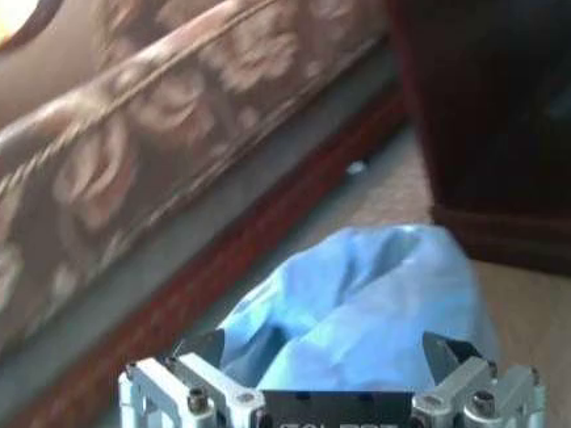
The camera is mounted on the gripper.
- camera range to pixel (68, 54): 1.51 m.
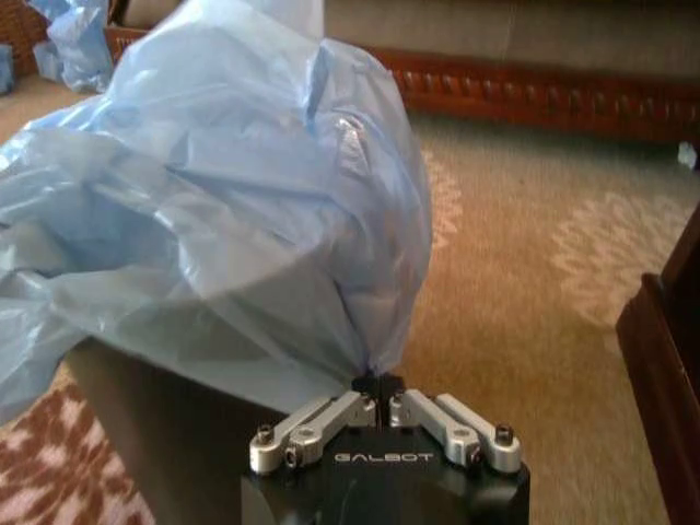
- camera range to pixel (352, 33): 0.74 m.
